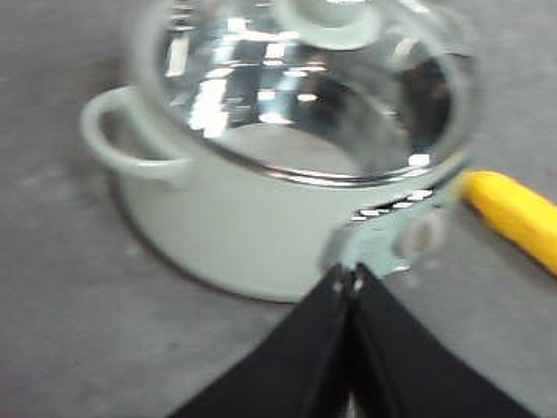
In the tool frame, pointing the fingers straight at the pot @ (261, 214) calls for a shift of 2.0 in to the left and 4.3 in down.
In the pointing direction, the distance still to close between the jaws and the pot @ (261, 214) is 9.9 in.
